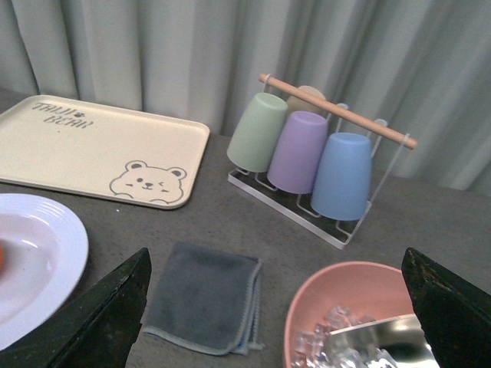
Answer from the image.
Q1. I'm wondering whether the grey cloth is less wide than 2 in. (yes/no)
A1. no

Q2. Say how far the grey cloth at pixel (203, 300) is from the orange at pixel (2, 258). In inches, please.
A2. 9.9 in

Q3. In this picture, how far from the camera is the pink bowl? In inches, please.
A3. 13.4 in

